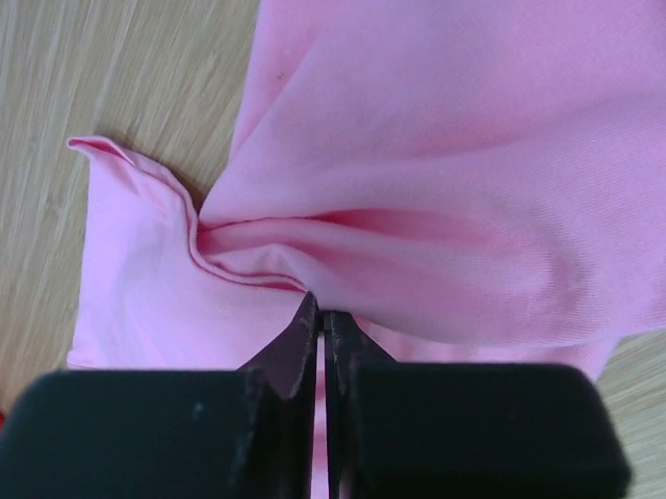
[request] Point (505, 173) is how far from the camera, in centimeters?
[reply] 10.7
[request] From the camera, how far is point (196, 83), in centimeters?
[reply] 17.0
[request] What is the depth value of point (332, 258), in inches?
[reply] 5.3
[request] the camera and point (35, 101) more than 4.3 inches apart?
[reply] yes
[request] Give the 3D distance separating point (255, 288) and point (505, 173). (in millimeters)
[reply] 109
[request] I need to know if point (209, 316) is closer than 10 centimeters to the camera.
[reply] no
